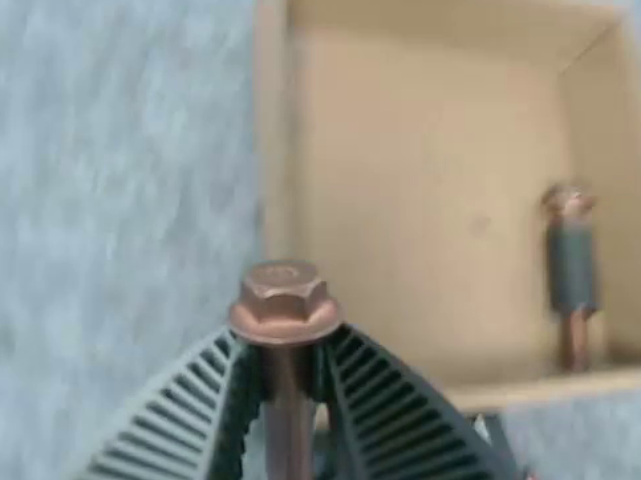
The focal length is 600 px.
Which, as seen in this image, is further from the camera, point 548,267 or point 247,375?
point 548,267

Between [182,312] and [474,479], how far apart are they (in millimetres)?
153

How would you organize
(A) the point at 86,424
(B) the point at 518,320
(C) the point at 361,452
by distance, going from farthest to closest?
(B) the point at 518,320 → (A) the point at 86,424 → (C) the point at 361,452

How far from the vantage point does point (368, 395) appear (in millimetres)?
99

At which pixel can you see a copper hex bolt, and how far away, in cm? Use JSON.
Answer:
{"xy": [288, 431], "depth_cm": 12.0}

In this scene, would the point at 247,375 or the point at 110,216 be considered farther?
the point at 110,216

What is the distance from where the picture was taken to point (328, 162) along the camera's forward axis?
26.2cm

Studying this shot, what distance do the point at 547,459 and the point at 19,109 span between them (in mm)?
248

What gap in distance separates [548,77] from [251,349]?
0.258 meters

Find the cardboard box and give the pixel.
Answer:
(268, 139)

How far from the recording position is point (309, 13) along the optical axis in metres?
0.262

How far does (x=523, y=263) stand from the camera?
28.2 cm

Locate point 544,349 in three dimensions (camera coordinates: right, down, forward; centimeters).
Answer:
(10.3, 5.0, 27.4)

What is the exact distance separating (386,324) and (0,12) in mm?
194

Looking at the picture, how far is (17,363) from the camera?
0.643ft

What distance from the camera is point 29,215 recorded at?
212mm

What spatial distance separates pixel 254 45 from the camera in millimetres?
259

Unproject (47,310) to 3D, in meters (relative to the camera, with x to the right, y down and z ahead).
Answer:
(-0.092, 0.024, 0.203)

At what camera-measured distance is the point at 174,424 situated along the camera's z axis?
0.295ft
